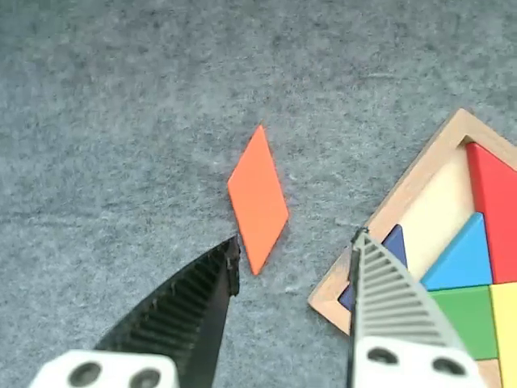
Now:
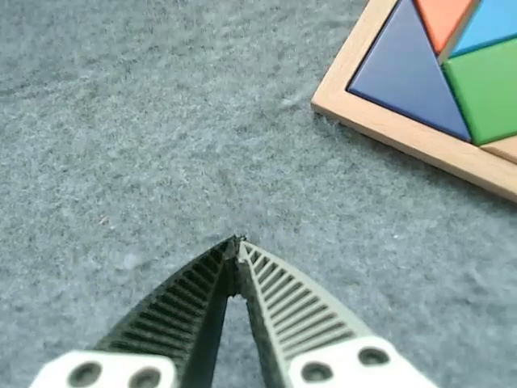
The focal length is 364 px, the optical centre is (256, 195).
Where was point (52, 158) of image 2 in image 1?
[72, 293]
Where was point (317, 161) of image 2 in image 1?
[306, 341]
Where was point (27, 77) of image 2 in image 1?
[44, 204]
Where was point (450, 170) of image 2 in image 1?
hidden
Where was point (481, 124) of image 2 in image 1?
hidden
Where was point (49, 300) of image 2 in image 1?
out of view
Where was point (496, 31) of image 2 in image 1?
[454, 279]
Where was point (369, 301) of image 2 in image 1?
out of view
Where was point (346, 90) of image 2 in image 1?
[338, 300]
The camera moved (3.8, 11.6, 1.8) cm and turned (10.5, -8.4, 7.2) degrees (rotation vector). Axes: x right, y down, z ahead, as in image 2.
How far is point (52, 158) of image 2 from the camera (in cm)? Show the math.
Same point in image 1: (72, 293)
Lens distortion: small
Without the rotation = (72, 293) rotated by (-10.5, 8.4, -7.2) degrees = (142, 381)
Parallax in y = 381 - 158 = 223 px
Pixels from centre = 381 - 195 = 186 px
Depth = (focal length * move down - pixels from centre * move ahead) / parallax = (364 * 11.6 - 186 * 1.8) / 223 = (4222.4 - 334.8) / 223 = 3887.6 / 223 = 17.4 cm
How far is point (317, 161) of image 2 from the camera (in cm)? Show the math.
Same point in image 1: (306, 341)
Lens distortion: small
Without the rotation = (306, 341) rotated by (-10.5, 8.4, -7.2) degrees = (395, 421)
Parallax in y = 421 - 161 = 260 px
Pixels from centre = 421 - 195 = 226 px
Depth = (focal length * move down - pixels from centre * move ahead) / parallax = (364 * 11.6 - 226 * 1.8) / 260 = (4222.4 - 406.8) / 260 = 3815.6 / 260 = 14.7 cm
